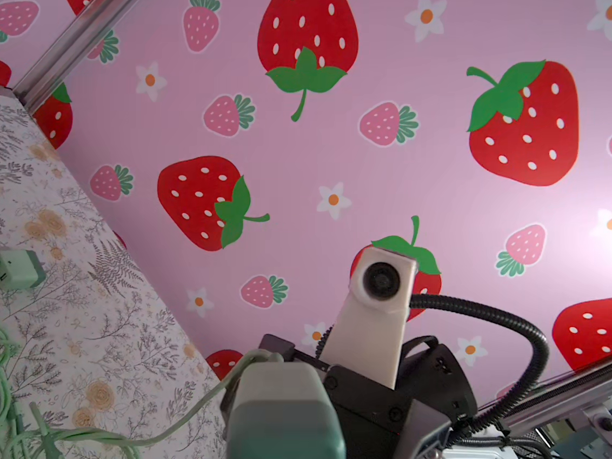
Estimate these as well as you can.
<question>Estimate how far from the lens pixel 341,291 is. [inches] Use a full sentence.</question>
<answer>Pixel 341,291 appears at a camera distance of 28.0in.</answer>
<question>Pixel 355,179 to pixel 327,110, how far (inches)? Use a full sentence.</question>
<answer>As the crow flies, pixel 355,179 to pixel 327,110 is 4.8in.</answer>
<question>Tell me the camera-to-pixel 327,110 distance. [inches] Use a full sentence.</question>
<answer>From where the picture was taken, pixel 327,110 is about 26.3in away.</answer>
